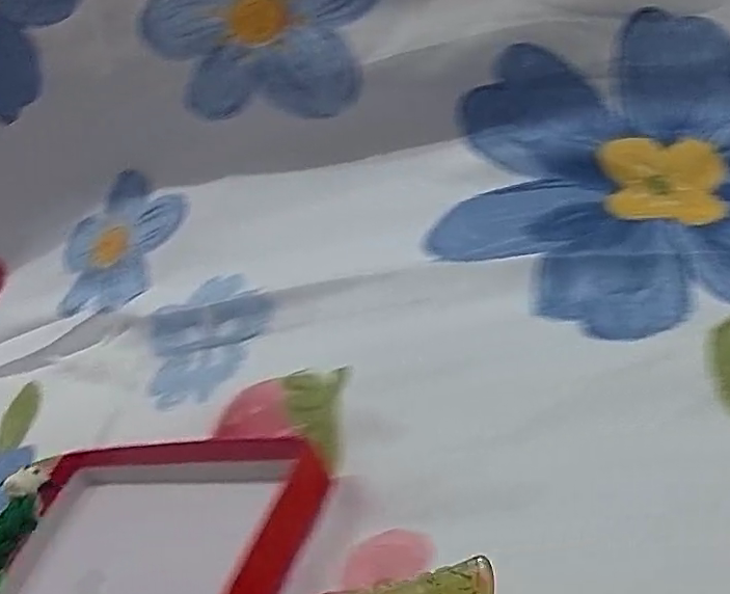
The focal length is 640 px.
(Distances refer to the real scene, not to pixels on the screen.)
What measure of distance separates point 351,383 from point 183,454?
0.327 ft

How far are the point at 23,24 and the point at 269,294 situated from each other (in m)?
0.343

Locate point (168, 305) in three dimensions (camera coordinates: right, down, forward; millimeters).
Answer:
(-145, 2, 464)

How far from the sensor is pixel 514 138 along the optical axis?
41.6cm

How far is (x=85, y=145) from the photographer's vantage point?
51.9cm

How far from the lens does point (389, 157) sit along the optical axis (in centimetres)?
45.2

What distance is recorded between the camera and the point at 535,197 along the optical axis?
386mm

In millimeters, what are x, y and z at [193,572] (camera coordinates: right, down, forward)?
(-83, 128, 276)

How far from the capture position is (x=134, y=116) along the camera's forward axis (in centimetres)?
49.2

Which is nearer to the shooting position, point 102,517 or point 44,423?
point 102,517

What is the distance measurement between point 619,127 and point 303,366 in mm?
252

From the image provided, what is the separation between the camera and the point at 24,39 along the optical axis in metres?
0.474

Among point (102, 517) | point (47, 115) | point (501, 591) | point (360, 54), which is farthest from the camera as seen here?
point (47, 115)

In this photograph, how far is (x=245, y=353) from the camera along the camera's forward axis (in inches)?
15.83

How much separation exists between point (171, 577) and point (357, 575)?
105mm

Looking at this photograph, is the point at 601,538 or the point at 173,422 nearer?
the point at 601,538

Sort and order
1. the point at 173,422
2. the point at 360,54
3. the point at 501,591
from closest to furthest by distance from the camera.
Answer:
1. the point at 501,591
2. the point at 173,422
3. the point at 360,54

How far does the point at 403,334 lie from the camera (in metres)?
0.337

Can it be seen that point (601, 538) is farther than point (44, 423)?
No

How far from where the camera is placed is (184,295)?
0.466 metres

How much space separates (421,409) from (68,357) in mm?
342

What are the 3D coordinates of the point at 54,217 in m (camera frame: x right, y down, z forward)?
(-0.297, -0.092, 0.570)

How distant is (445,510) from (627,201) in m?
0.224
